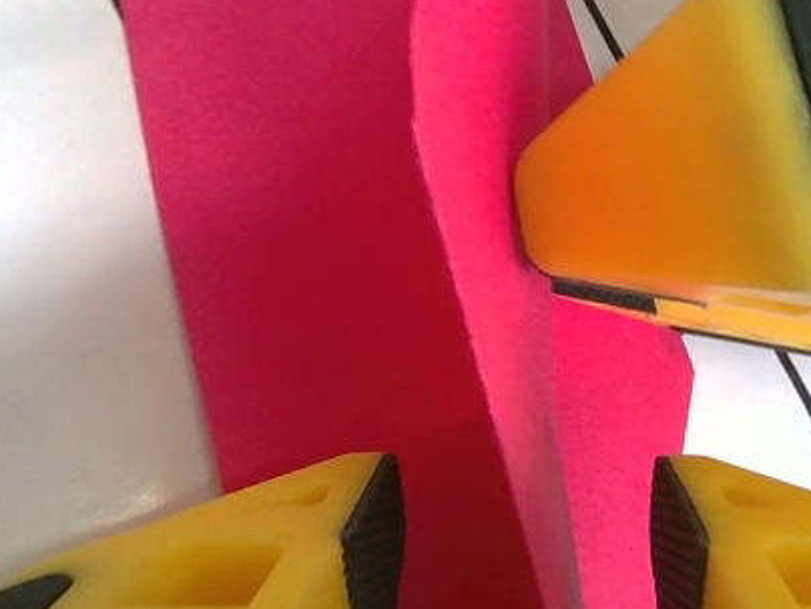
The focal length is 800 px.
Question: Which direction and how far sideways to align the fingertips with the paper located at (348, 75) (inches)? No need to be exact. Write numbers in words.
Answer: left by one inch

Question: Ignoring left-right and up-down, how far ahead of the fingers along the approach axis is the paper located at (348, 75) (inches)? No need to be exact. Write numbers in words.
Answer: two inches

